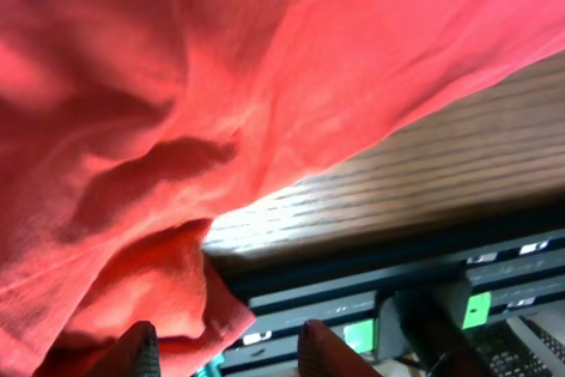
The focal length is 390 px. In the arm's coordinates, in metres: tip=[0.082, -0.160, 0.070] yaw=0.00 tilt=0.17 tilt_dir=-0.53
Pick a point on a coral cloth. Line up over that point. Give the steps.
Coral cloth: pixel (76, 117)
Where the gripper would land: (202, 202)
Gap right in the picture: about -0.043 m
Gap up in the picture: about 0.033 m
Picture right, in the arm's axes = (cos(yaw), sin(yaw)) = (cos(0.00), sin(0.00)) = (1.000, 0.000)
Picture up, in the arm's axes = (-sin(yaw), cos(yaw)) = (0.000, 1.000)
Move = gap right * picture right + gap up * picture up = -0.043 * (1.000, 0.000) + 0.033 * (0.000, 1.000) = (-0.043, 0.033) m
Goal = tip + move = (0.082, -0.160) + (-0.043, 0.033) = (0.039, -0.127) m
Length of the move = sqrt((-0.043)^2 + 0.033^2) = 0.054 m
Lined up to begin with (within 0.02 m)? 0.054 >= 0.02, so no
